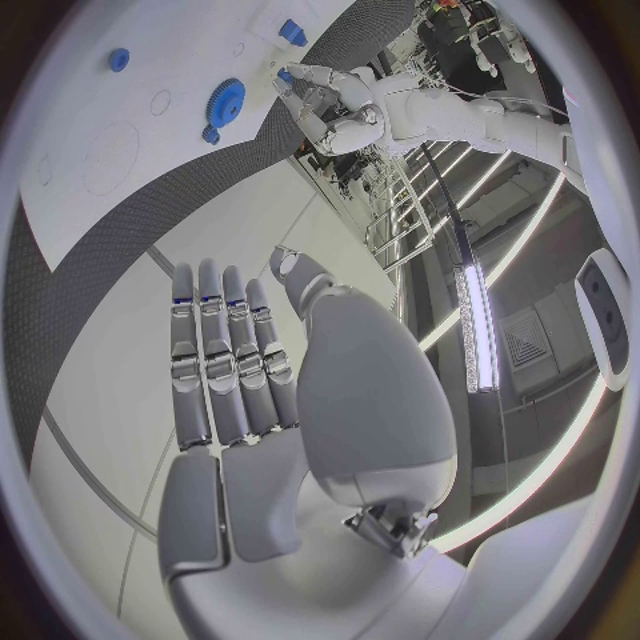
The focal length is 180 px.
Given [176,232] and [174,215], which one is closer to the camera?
[174,215]

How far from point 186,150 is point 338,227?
1097 mm

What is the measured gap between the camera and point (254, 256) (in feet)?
3.164

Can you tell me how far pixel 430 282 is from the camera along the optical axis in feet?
6.928

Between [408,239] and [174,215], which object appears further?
[408,239]

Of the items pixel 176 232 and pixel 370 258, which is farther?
pixel 370 258

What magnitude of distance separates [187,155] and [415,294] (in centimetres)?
259.4

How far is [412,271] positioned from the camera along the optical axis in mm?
2349

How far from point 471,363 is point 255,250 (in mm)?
1079

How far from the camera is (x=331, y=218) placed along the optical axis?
114.5cm

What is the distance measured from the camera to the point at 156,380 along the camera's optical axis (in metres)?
0.599

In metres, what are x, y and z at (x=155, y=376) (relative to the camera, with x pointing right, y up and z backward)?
(-0.702, -0.205, -0.592)

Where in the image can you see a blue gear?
(224,100)

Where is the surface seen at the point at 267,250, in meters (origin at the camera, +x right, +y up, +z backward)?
(-0.278, 0.331, -1.020)

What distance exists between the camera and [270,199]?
0.984 meters

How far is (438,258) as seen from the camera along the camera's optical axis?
2104mm

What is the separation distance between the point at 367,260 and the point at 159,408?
1451 mm

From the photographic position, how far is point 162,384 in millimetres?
623
